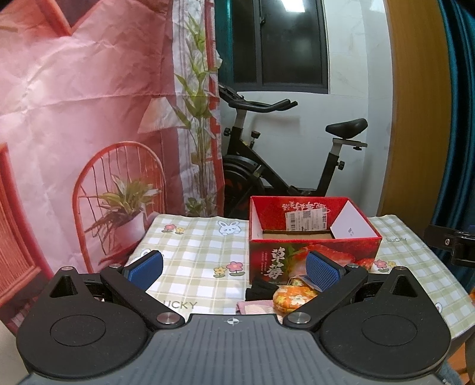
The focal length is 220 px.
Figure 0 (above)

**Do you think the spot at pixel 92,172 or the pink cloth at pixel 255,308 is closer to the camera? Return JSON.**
{"answer": "pink cloth at pixel 255,308"}

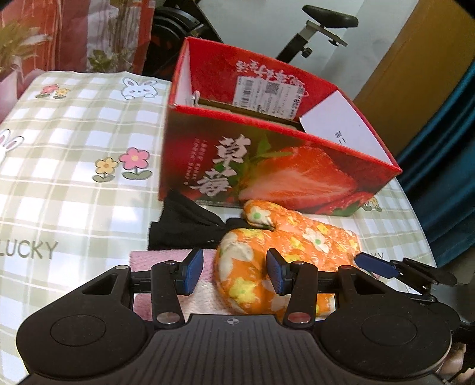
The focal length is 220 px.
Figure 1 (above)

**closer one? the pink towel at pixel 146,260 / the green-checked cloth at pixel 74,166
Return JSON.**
{"answer": "pink towel"}

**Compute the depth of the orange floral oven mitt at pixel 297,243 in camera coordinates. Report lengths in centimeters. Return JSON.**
{"answer_cm": 21.1}

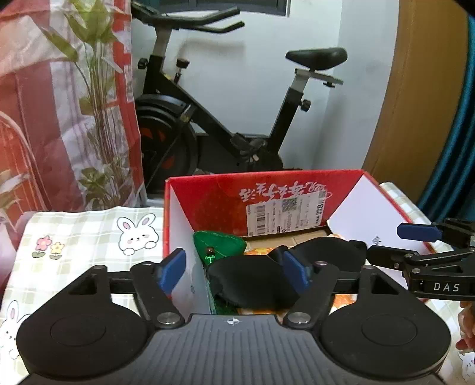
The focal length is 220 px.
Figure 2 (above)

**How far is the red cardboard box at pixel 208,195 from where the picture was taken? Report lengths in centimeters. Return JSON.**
{"answer_cm": 28.8}

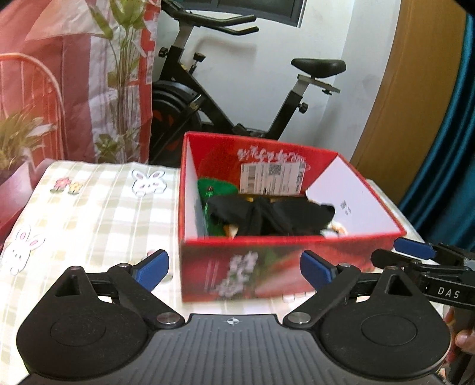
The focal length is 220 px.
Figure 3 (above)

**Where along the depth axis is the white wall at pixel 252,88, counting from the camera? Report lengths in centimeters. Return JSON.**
{"answer_cm": 115.2}

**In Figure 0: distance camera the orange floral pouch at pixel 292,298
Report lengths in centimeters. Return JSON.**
{"answer_cm": 34.6}

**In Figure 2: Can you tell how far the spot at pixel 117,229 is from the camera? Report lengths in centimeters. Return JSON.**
{"answer_cm": 35.6}

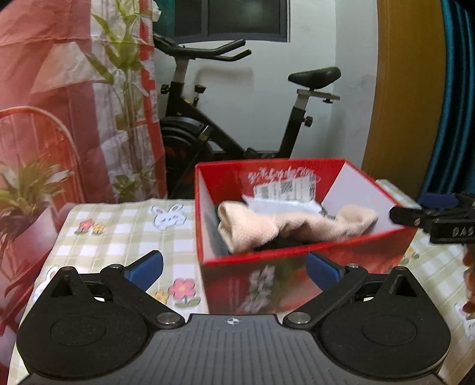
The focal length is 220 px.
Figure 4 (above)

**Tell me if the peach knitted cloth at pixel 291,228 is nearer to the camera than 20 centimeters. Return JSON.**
{"answer": false}

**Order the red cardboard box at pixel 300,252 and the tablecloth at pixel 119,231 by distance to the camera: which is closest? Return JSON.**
{"answer": "red cardboard box"}

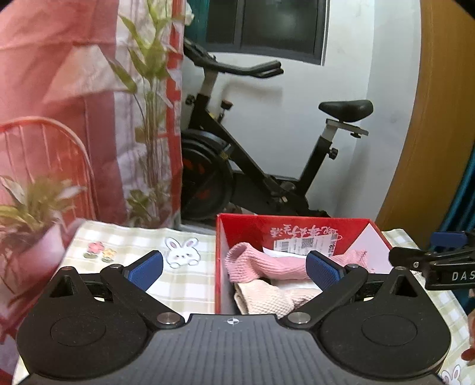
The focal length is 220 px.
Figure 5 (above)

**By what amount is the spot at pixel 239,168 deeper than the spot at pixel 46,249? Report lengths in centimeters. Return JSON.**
{"answer_cm": 74.2}

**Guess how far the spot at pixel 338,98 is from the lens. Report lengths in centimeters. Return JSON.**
{"answer_cm": 103.7}

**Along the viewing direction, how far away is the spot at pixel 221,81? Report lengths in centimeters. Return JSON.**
{"answer_cm": 113.9}

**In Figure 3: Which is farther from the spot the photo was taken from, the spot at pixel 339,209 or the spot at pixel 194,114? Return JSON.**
{"answer": "spot at pixel 194,114"}

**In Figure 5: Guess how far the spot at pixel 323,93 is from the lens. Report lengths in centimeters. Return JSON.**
{"answer_cm": 104.5}

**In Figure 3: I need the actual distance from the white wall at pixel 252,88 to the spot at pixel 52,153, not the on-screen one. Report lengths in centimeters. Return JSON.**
{"answer_cm": 106.8}

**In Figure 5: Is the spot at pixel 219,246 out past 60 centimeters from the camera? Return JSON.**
{"answer": false}

